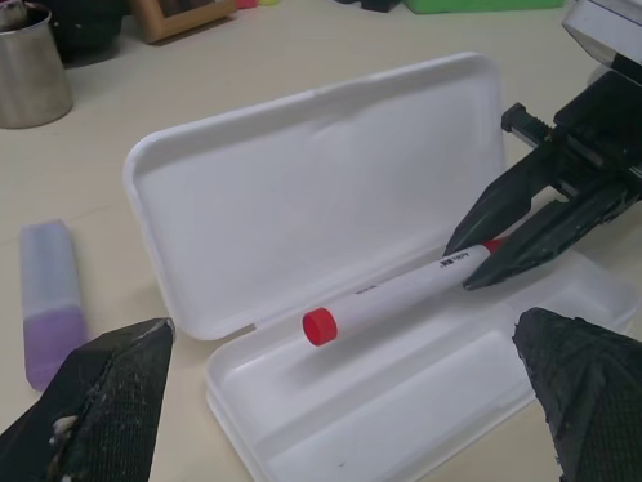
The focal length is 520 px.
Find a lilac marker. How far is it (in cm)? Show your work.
Location: (52, 304)
Endpoints: (23, 307), (80, 304)
Apparent size = √((80 - 23)² + (307 - 304)²) = 57 px
Physical size ≈ 2.6 cm
Depth = focal length × physical size / apparent size = 520 × 2.6 / 57 = 23.7 cm
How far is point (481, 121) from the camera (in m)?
0.259
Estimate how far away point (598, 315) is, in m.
0.251
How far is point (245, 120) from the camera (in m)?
0.200
